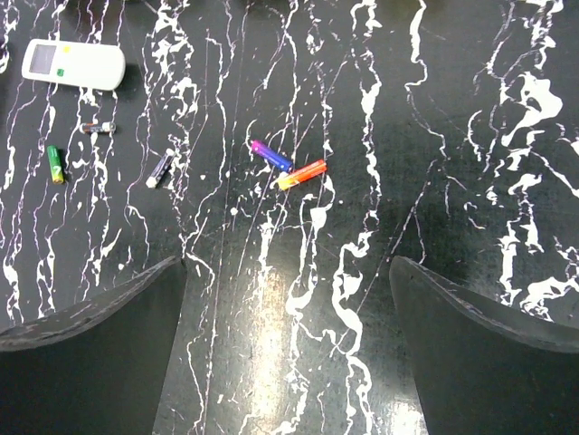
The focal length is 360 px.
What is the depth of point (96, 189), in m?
0.381
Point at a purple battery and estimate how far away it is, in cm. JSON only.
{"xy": [271, 155], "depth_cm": 31.3}
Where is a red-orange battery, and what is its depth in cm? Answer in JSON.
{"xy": [302, 174], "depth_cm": 30.2}
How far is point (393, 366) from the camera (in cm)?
27.1
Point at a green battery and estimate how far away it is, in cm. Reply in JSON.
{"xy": [55, 164], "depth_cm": 39.3}
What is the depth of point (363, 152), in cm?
29.8
